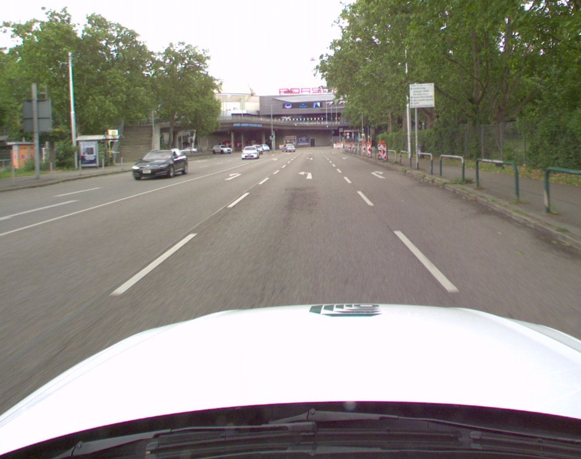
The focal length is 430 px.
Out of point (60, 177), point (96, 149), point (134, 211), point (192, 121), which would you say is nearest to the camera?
point (134, 211)

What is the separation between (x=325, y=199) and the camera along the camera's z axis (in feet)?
37.5

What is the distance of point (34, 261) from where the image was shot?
6.23 metres

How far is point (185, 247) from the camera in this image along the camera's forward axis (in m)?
6.62

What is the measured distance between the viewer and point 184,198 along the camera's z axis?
12.5 meters

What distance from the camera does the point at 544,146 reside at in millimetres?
14665

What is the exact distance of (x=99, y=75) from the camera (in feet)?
183

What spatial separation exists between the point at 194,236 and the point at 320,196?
5.48m

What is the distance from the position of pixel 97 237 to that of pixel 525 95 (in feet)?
114

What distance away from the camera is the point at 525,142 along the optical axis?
54.7 ft

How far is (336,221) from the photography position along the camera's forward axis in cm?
833

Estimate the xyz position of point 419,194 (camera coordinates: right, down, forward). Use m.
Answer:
(3.75, -0.97, 12.02)

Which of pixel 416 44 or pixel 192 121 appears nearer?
pixel 416 44

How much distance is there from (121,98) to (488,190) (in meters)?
43.7

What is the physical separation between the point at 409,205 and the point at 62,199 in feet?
35.1

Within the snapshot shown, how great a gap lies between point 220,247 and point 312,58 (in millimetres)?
28789

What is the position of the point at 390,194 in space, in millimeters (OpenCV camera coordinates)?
(2910, -969, 12107)

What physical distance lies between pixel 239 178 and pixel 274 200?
8.20 metres

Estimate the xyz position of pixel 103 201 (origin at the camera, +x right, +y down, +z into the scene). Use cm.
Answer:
(-515, -85, 1267)

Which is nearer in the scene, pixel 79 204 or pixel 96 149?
pixel 79 204

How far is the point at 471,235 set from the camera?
6703 mm

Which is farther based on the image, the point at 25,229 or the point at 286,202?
the point at 286,202

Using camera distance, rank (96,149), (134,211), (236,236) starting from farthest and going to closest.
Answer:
(96,149), (134,211), (236,236)
